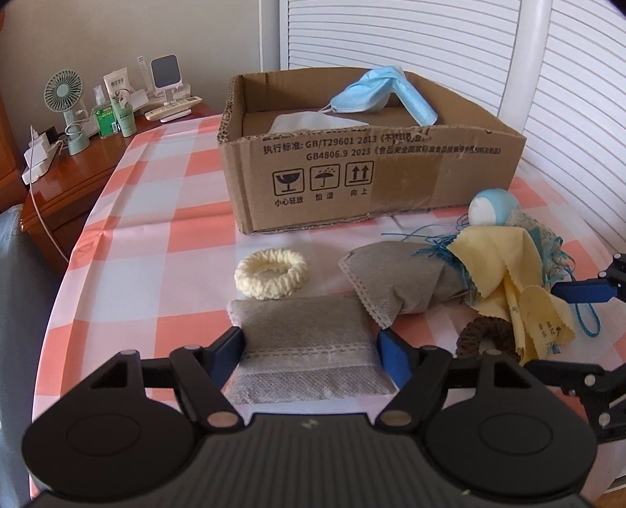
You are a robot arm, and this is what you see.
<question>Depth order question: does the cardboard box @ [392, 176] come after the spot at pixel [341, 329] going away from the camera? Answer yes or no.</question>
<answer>Yes</answer>
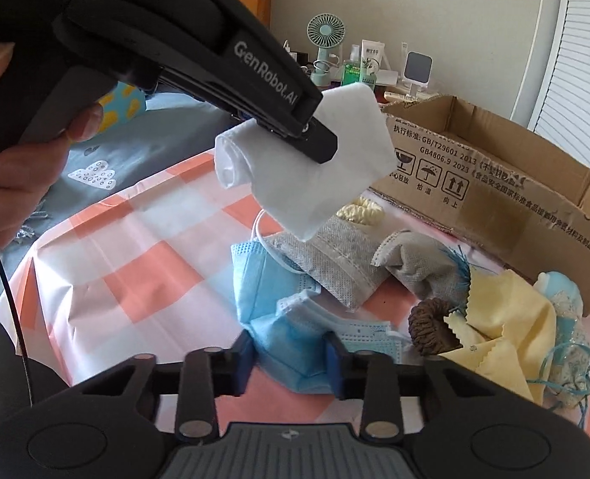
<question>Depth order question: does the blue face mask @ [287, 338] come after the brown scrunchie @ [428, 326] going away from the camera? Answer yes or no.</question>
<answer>No</answer>
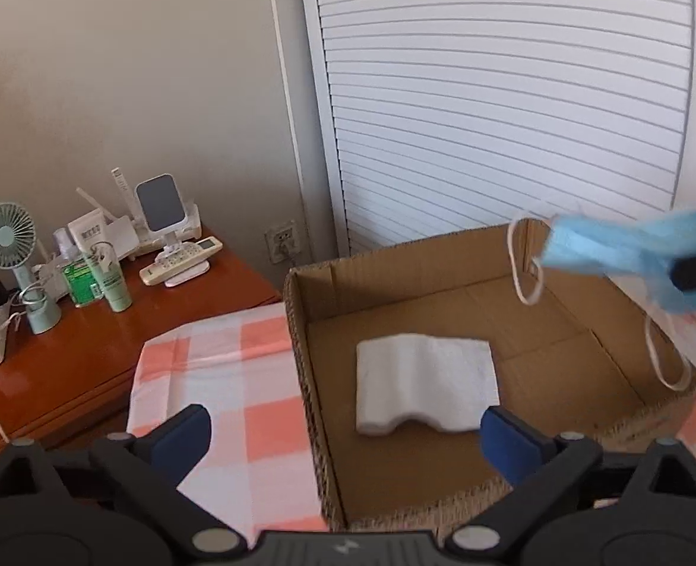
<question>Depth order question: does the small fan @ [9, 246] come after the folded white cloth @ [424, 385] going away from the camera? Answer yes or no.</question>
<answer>Yes</answer>
